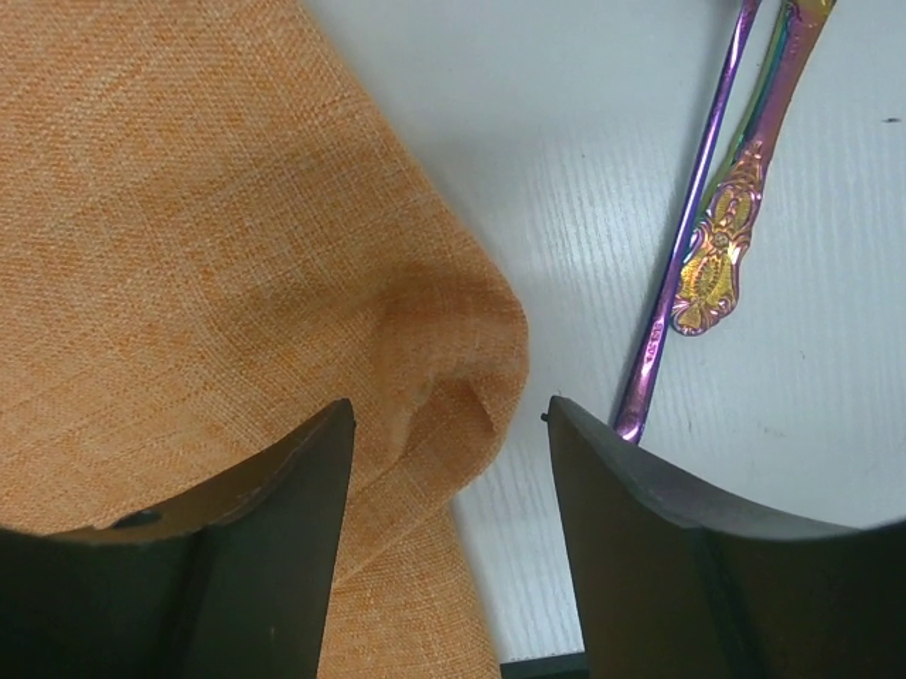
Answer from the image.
Input: Is the orange cloth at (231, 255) sitting left or right of the fingertips?
Output: left
Input: Is the purple-handled utensil at (640, 388) sitting left or right of the fingertips?
Output: right
Input: How far in front of the tool tip does the orange cloth sit along the gripper's axis, ignoring sideways offset? Give it in cm. Leave out the unit.
Output: 4.8
Input: Teleop check — nudging the hand 6 centimetres forward, would it still be short of the purple-handled utensil at (640, 388)? Write 1 for yes and 0 for no.
Output: 0
